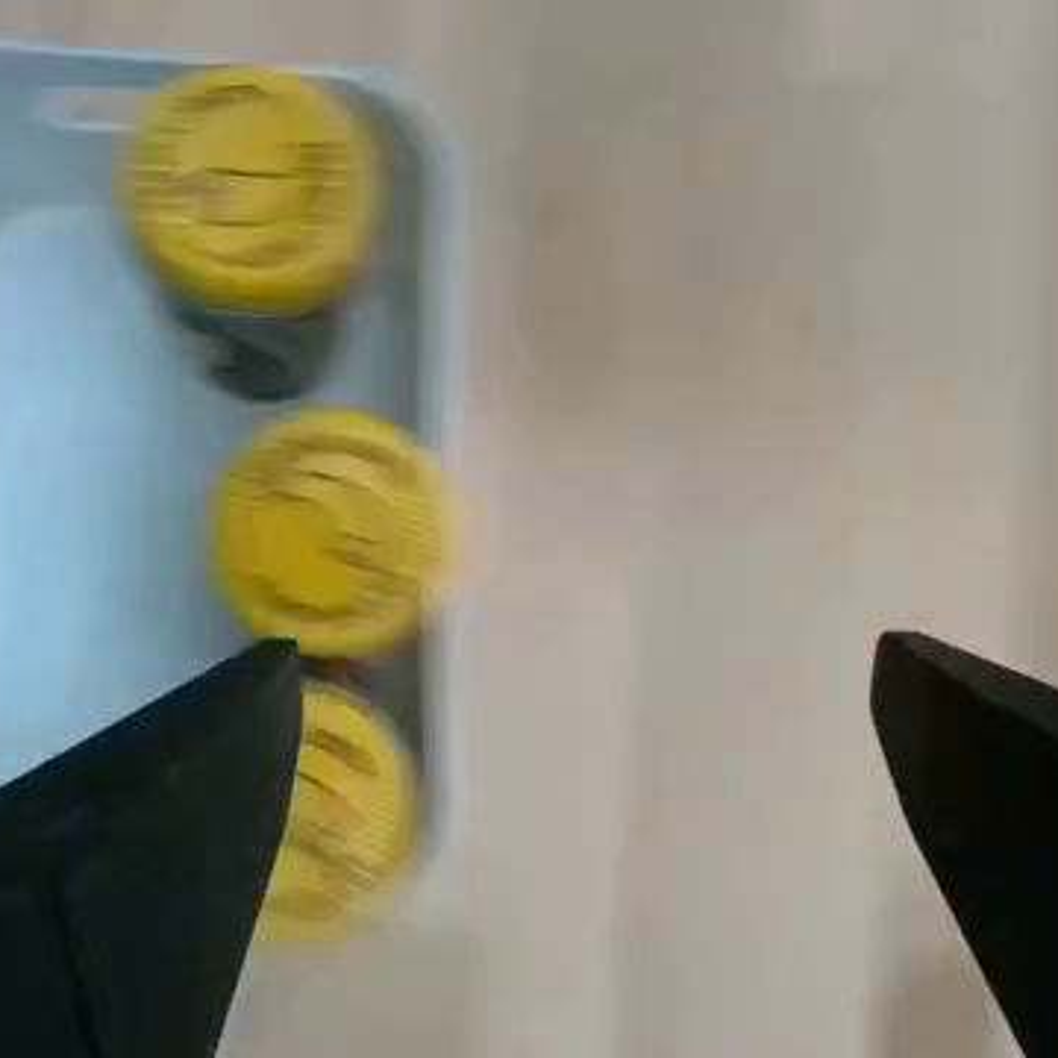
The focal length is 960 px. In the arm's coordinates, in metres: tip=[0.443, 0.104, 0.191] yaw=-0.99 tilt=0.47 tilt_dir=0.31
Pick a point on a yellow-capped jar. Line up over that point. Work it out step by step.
Yellow-capped jar: pixel (327, 504)
Going straight down, the gripper lands at: (433, 640)
Gap right in the picture ≈ -0.030 m
Gap up in the picture ≈ 0.029 m
Picture right, in the arm's axes = (cos(yaw), sin(yaw)) = (cos(-0.99), sin(-0.99)) = (0.549, -0.836)
Picture up, in the arm's axes = (-sin(yaw), cos(yaw)) = (0.836, 0.549)
Move = gap right × picture right + gap up × picture up = -0.030 × (0.549, -0.836) + 0.029 × (0.836, 0.549) = (0.008, 0.041) m
New position = tip + move = (0.443, 0.104) + (0.008, 0.041) = (0.451, 0.145) m
Length of the move = √(0.008² + 0.041²) = 0.042 m
Lined up to begin with (within 0.02 m)? 0.042 ≥ 0.02, so no
